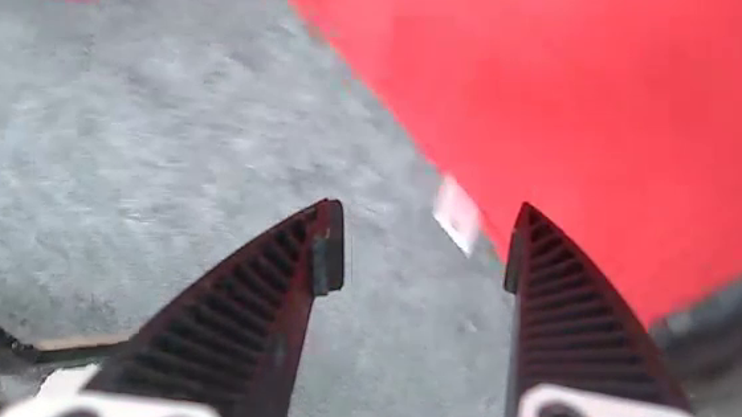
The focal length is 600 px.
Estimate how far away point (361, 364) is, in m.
0.24
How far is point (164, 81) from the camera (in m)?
0.18
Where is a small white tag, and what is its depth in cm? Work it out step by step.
Pixel: (457, 212)
Opposite edges: (442, 228), (474, 202)
Apparent size = sqrt((474 - 442)^2 + (228 - 202)^2) = 41 px
Real size ≈ 1.4 cm
Depth = focal length * real size / apparent size = 600 * 1.4 / 41 = 20.5 cm
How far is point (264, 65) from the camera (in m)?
0.18
